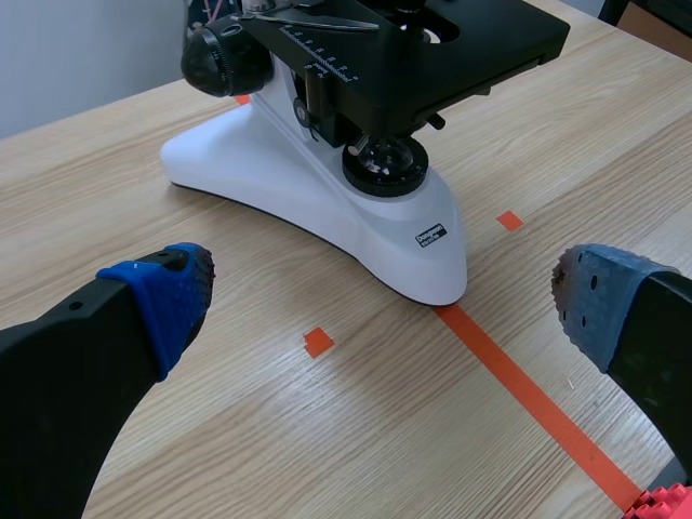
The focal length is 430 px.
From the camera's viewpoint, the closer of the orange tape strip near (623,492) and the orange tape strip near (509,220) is the orange tape strip near (623,492).
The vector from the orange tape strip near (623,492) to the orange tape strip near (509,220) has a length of 232 mm.
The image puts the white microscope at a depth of 334 mm.
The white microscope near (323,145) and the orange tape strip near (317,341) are 152 mm apart.
